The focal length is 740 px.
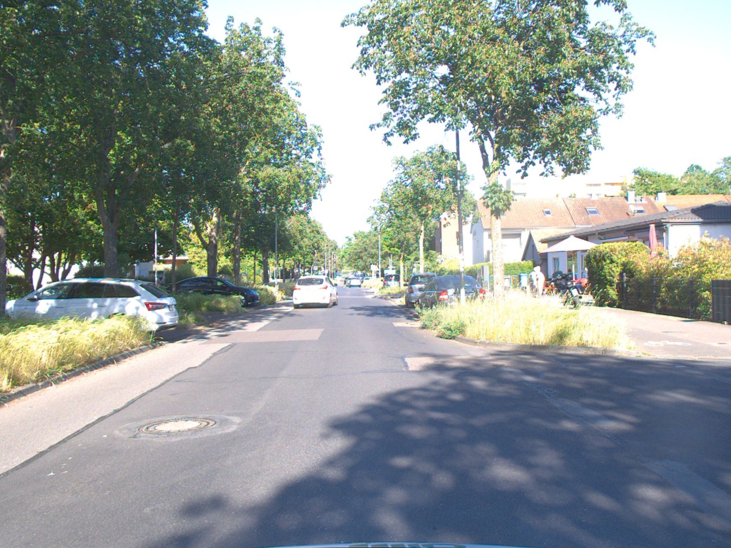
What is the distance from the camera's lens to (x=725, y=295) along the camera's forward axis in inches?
735

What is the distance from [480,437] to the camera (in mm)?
6700

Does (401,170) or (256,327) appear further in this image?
(401,170)

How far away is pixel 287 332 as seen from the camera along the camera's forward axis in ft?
64.3

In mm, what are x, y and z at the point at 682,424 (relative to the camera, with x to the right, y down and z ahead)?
(3057, 1389, 7114)

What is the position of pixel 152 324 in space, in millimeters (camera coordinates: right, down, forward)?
(-4861, 1092, 16904)

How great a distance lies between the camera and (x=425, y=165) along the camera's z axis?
39.9 metres

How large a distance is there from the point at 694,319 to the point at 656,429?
14.2m

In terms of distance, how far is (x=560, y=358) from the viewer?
42.2 ft

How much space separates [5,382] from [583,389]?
7.68m

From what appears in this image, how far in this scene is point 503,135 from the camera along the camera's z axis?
18.8 metres

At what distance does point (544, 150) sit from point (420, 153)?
71.1 feet

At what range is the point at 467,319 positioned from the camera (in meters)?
17.5

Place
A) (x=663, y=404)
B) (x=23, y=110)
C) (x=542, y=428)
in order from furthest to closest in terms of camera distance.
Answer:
(x=23, y=110) > (x=663, y=404) > (x=542, y=428)

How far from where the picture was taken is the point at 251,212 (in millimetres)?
49416

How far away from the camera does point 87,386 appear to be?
1092 cm

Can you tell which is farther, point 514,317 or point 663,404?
point 514,317

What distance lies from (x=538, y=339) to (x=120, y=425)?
941 cm

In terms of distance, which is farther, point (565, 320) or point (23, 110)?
point (23, 110)

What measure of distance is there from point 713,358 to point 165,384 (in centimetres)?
912

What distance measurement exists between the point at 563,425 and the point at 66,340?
8382mm

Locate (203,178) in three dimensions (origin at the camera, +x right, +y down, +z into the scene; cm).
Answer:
(-608, -342, 2777)

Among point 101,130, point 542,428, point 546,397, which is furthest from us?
point 101,130
